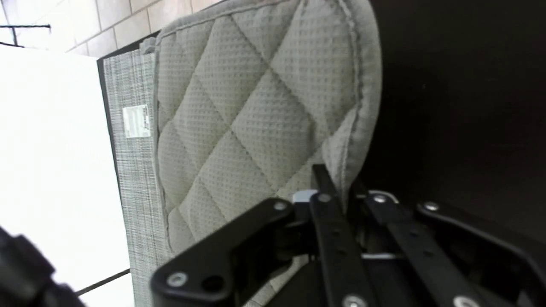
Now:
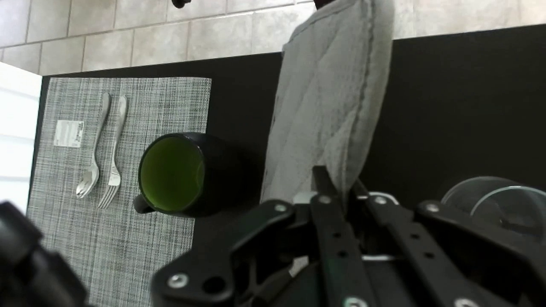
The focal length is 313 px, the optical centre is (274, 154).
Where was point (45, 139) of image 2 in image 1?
[117, 131]
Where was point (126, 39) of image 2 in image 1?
[183, 1]
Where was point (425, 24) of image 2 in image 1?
out of view
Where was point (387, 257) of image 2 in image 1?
on the gripper
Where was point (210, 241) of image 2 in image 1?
on the gripper
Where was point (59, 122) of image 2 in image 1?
[124, 110]
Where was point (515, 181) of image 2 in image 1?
out of view
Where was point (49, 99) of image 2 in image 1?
[108, 86]
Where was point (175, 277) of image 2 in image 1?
on the gripper
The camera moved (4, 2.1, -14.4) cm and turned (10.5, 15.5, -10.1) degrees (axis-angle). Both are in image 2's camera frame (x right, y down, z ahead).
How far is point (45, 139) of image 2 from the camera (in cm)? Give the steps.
Match in image 1: (117, 131)
Lens distortion: small
Without the rotation = (117, 131) rotated by (-10.5, -15.5, 10.1) degrees = (-5, 149)
Parallax in x = -5 − 45 = -50 px
Pixels from centre = -5 − 274 = -279 px
Depth = (focal length × move right − pixels from centre × move ahead) / parallax = (313 × 4 − (-279) × (-14.4)) / (-50) = (1252 − 4017.6) / (-50) = -2765.6 / (-50) = 55.3 cm
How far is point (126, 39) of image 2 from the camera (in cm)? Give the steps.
Match in image 1: (183, 1)
Lens distortion: small
Without the rotation = (183, 1) rotated by (-10.5, -15.5, 10.1) degrees = (119, 34)
Parallax in x = 119 − 126 = -7 px, too small to triangulate
Estimated depth ≈ 153.6 cm
